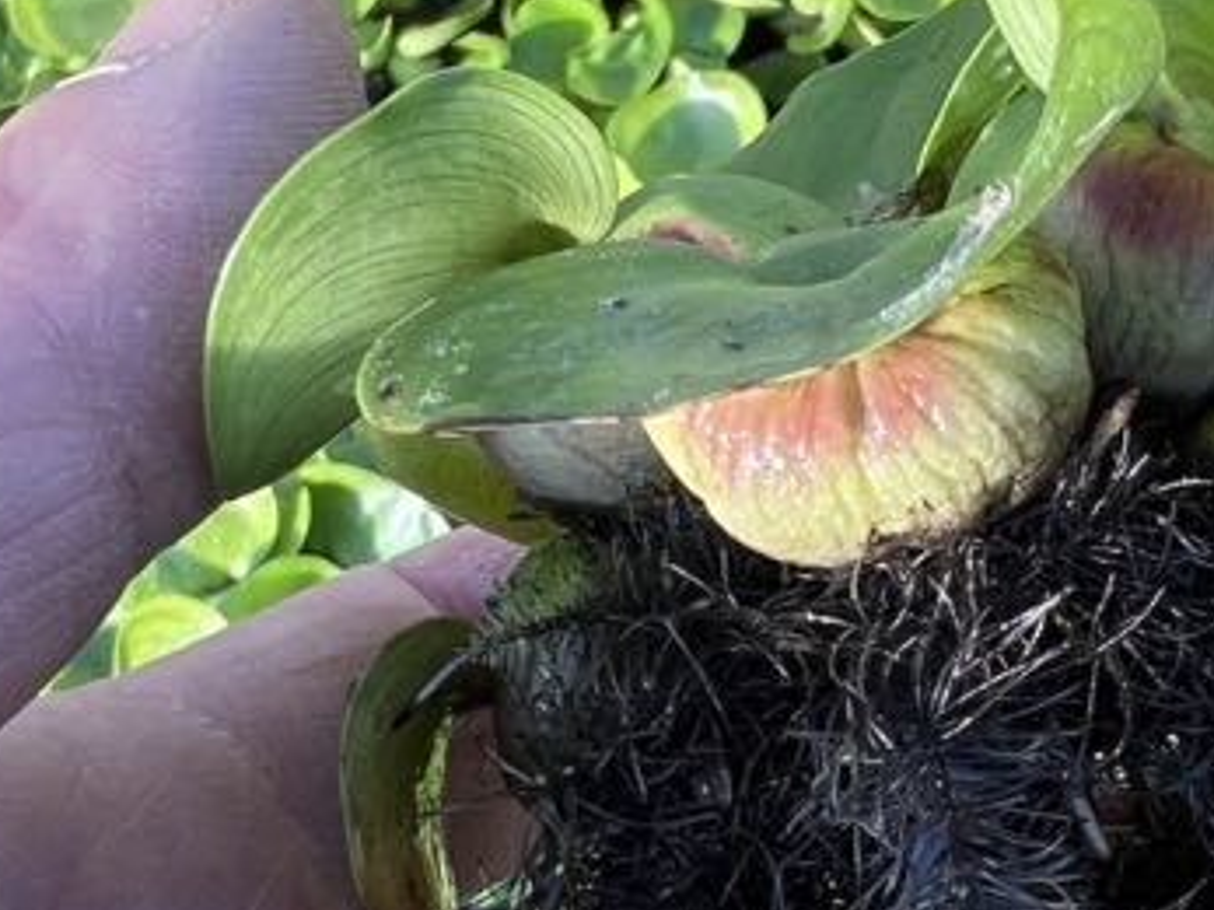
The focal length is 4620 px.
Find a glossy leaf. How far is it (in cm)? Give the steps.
Pixel: (760, 295)
Opposite edges: (369, 414), (1152, 78)
Size in pixels = √((1152 − 369)² + (414 − 78)²) = 852 px
Real size ≈ 3.7 cm
Depth = focal length × real size / size in pixels = 4620 × 3.7 / 852 = 20.1 cm
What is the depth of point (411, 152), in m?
0.218
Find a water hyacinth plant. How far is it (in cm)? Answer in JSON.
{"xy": [925, 593], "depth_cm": 21.6}
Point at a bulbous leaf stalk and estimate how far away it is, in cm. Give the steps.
Pixel: (897, 425)
Opposite edges: (704, 509), (1082, 344)
Size in pixels = √((1082 − 704)² + (509 − 344)²) = 412 px
Real size ≈ 1.9 cm
Depth = focal length × real size / size in pixels = 4620 × 1.9 / 412 = 21.3 cm
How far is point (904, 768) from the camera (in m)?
0.218
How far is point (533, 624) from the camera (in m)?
0.228
